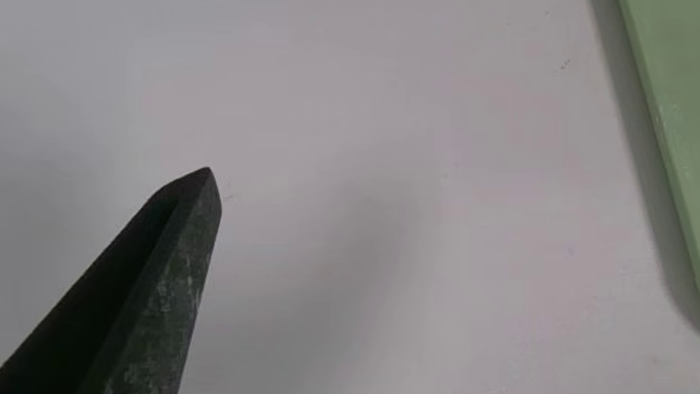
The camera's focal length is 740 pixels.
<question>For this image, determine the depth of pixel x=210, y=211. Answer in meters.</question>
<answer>0.123 m</answer>
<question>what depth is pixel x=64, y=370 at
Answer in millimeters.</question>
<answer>84 mm</answer>
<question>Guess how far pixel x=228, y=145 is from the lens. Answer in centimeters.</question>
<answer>25.5 cm</answer>
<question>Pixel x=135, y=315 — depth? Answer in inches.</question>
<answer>3.6 in</answer>
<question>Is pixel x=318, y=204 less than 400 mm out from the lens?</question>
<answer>yes</answer>
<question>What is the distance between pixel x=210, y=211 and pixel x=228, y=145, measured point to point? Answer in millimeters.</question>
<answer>134 mm</answer>
